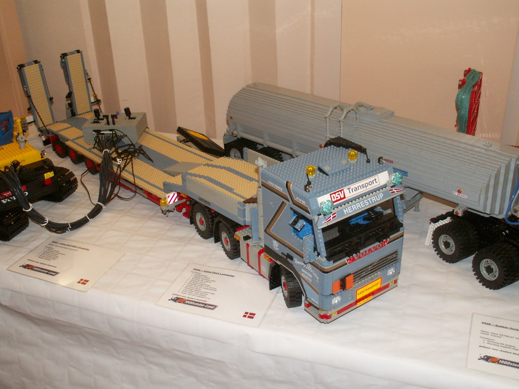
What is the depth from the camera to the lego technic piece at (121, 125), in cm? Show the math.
Opposite edges: (82, 131), (147, 127)
Real size parallel to the image plane ~ 19.3 cm
Apparent size = sqrt((147 - 82)**2 + (131 - 127)**2) = 65 px
Focal length ~ 550 px
Distance from the camera = focal length * real size / apparent size = 550 * 19.3 / 65 = 163.3 cm
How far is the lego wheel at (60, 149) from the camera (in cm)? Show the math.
Opposite edges: (52, 140), (67, 156)
Real size parallel to the image plane ~ 7.0 cm
Apparent size = sqrt((67 - 52)**2 + (156 - 140)**2) = 22 px
Distance from the camera = focal length * real size / apparent size = 550 * 7.0 / 22 = 175.0 cm
